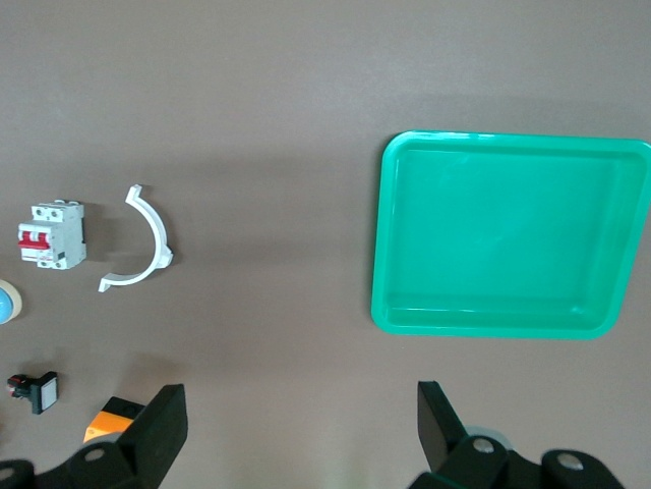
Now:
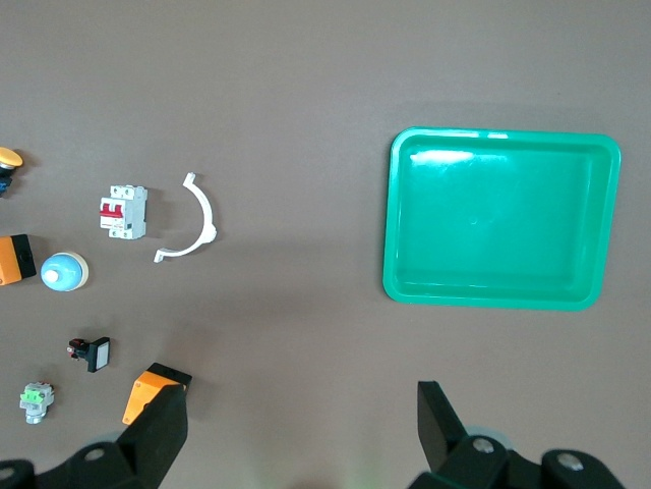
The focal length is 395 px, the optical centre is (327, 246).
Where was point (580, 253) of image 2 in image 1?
[597, 273]
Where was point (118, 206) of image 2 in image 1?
[42, 234]
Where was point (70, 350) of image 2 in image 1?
[10, 390]
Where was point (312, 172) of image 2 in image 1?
[286, 183]
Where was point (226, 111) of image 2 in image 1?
[174, 107]
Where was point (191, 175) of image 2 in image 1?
[136, 189]
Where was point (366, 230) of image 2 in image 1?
[352, 251]
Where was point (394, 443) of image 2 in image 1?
[382, 469]
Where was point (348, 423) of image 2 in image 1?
[332, 451]
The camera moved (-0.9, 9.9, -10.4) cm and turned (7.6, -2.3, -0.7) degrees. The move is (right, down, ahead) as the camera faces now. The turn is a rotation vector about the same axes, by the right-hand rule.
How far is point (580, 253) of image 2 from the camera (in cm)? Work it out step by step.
Same point in image 1: (597, 273)
Lens distortion: small
Corrected for the turn = (597, 273) rotated by (-7.6, 2.3, 0.7) degrees = (626, 332)
Shift in y = 332 - 253 = 79 px
Pixels from centre = 332 - 246 = 86 px
Depth = (focal length · move down - pixels from centre · move ahead) / shift = (395 · 9.9 - 86 · (-10.4)) / 79 = (3910.5 - (-894.4)) / 79 = 4804.9 / 79 = 60.8 cm
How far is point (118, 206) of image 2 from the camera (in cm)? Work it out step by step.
Same point in image 1: (42, 234)
Lens distortion: small
Corrected for the turn = (42, 234) rotated by (-7.6, 2.3, 0.7) degrees = (64, 283)
Shift in y = 283 - 206 = 77 px
Pixels from centre = 283 - 246 = 37 px
Depth = (focal length · move down - pixels from centre · move ahead) / shift = (395 · 9.9 - 37 · (-10.4)) / 77 = (3910.5 - (-384.8)) / 77 = 4295.3 / 77 = 55.8 cm
